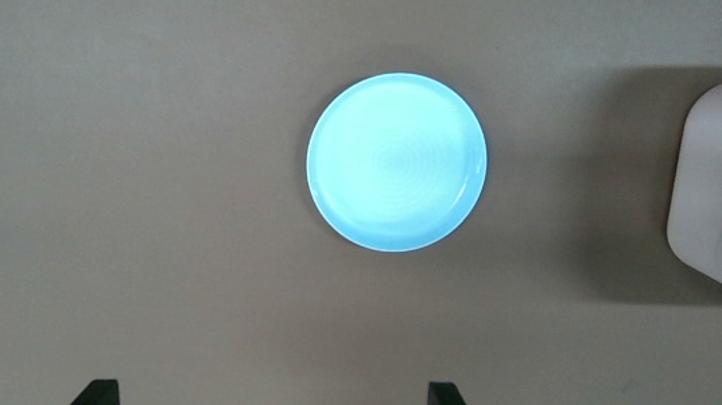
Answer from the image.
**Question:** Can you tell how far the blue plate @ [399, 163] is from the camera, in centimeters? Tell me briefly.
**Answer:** In camera coordinates, the blue plate @ [399, 163] has a depth of 55.5 cm.

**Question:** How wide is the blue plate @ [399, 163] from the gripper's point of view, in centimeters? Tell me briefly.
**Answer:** To fit around the blue plate @ [399, 163], the fingers should spread 18.7 cm.

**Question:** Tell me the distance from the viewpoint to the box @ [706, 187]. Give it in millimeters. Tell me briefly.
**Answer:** Along the camera's viewing axis, the box @ [706, 187] is 485 mm out.

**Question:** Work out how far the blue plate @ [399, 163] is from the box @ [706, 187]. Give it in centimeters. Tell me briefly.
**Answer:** distance from the blue plate @ [399, 163] to the box @ [706, 187] is roughly 28.7 cm

